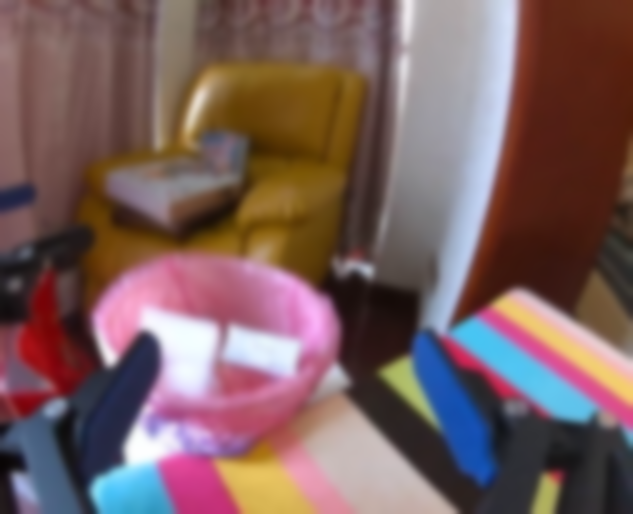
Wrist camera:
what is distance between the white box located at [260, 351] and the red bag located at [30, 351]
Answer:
0.697 meters
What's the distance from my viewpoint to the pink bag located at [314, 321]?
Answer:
0.365 meters
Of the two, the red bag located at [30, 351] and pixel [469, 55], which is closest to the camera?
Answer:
the red bag located at [30, 351]
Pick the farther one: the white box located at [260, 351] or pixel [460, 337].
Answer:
pixel [460, 337]
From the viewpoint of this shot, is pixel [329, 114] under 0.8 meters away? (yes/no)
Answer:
no
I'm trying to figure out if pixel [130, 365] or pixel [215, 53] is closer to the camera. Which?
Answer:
pixel [130, 365]
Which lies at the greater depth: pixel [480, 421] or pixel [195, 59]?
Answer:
pixel [195, 59]
